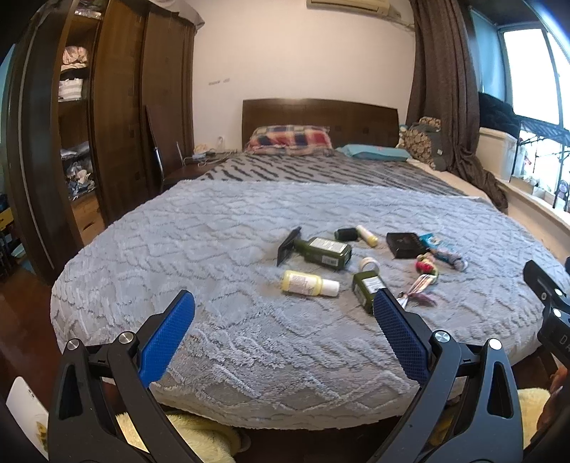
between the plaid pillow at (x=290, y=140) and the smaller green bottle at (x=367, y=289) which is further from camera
plaid pillow
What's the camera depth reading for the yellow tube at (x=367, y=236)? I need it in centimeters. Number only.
42.7
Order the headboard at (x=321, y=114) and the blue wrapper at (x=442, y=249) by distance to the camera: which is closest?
blue wrapper
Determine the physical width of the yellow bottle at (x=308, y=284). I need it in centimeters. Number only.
3.1
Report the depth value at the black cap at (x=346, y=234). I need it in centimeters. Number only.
43.4
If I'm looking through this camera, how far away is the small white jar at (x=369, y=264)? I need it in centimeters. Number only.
34.0
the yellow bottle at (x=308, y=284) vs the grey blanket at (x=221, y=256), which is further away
grey blanket
